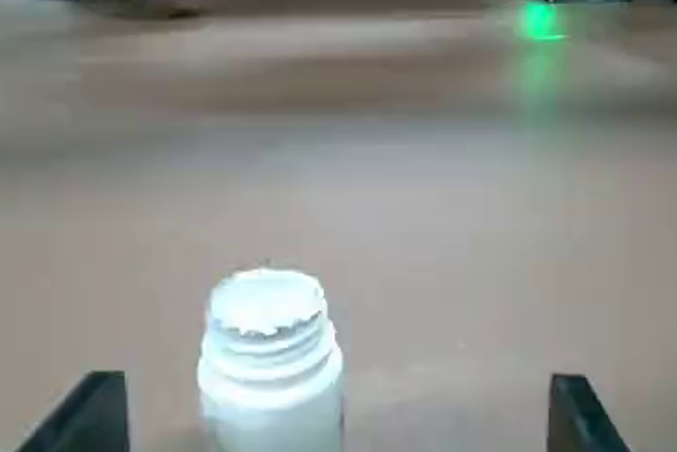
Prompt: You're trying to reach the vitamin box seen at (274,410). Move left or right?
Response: Left.

